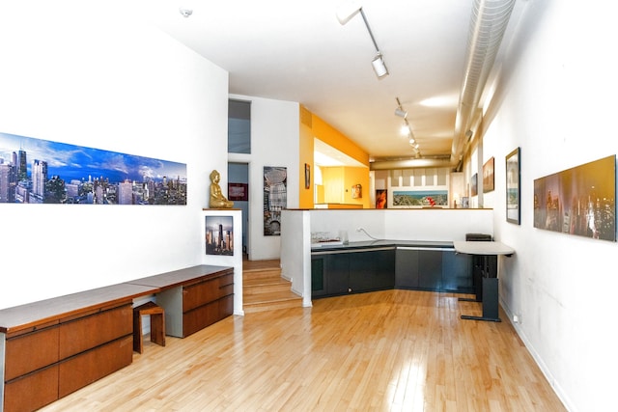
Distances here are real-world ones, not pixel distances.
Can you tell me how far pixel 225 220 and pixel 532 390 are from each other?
3949mm

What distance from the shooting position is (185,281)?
429 cm

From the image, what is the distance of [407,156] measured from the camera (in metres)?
15.4

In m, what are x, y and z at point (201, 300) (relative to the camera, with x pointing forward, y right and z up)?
(4.57, -1.32, -1.16)

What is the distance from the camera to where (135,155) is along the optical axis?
4.25 meters

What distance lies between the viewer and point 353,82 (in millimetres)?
6562

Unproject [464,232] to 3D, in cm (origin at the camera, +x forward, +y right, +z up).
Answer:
(706, 295, -49)

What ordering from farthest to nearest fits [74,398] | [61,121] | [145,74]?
[145,74] > [61,121] > [74,398]

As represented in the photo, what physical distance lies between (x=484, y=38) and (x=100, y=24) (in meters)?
3.88

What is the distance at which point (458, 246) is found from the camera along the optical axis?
5.21 metres

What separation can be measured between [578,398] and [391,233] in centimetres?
505

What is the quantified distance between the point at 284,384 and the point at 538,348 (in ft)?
7.93

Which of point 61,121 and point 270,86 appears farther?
point 270,86

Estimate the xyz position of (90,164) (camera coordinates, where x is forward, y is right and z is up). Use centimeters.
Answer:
(371, -218, 41)

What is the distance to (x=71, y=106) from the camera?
3.55 m

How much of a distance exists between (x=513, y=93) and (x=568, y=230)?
2.57m

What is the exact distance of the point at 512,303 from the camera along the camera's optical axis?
15.9 feet

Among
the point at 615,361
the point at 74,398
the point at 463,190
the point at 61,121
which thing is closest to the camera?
the point at 615,361

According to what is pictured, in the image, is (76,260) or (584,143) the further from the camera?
(76,260)

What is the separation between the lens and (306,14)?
427cm

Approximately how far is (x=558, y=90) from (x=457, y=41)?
2.29 m

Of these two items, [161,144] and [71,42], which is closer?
[71,42]

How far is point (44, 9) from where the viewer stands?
10.9ft
